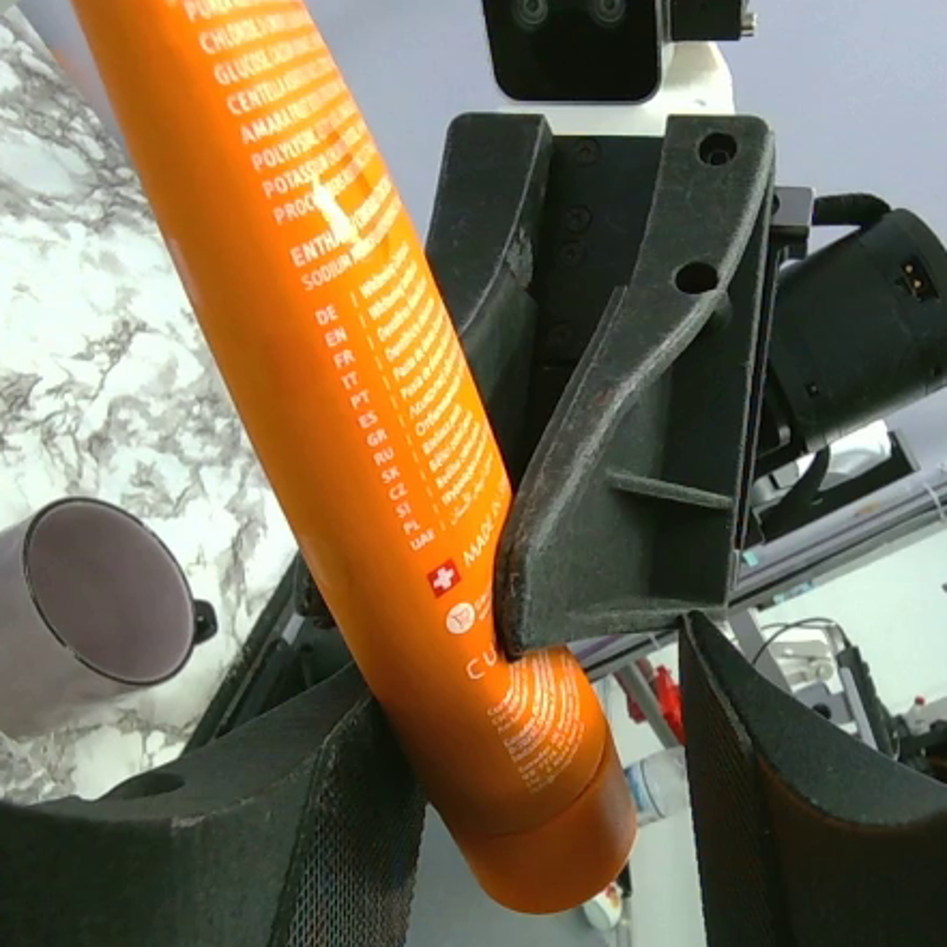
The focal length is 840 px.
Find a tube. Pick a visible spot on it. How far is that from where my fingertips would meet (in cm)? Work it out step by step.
Where the fingertips would meet: at (557, 630), depth ≈ 14.9 cm
Tube: at (290, 235), depth ≈ 7.4 cm
Forward = object depth - fingertip depth = 7.4 - 14.9 = -7.5 cm
Right of the fingertips ≈ -2.0 cm
Down from the fingertips ≈ -4.4 cm
Straight-line distance = √(forward² + right² + down²) = √((-7.5)² + (-2.0)² + (-4.4)²) = 8.9 cm
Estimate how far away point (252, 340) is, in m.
0.08
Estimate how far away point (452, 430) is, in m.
0.09
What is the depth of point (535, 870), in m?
0.12
